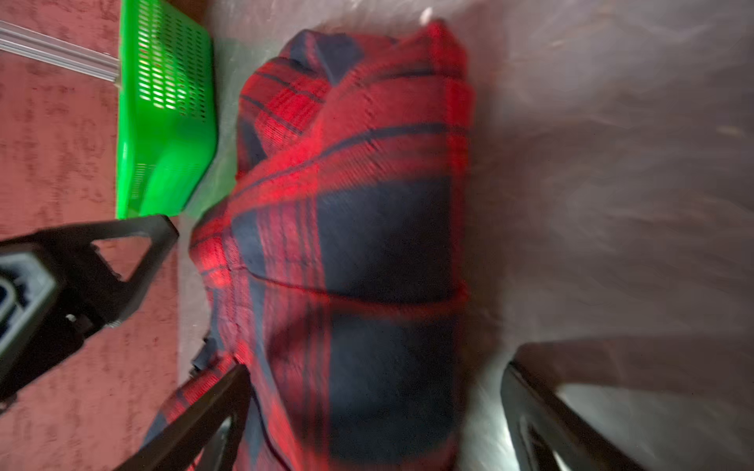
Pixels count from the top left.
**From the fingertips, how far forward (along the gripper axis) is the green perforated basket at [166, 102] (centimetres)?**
About 28.9 cm.

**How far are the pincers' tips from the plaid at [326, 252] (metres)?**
0.046 m in a straight line.

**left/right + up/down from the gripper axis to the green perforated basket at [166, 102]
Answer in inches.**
To line the gripper up with the green perforated basket at [166, 102] in its own frame, it should move 9.6 in left and 2.8 in up.

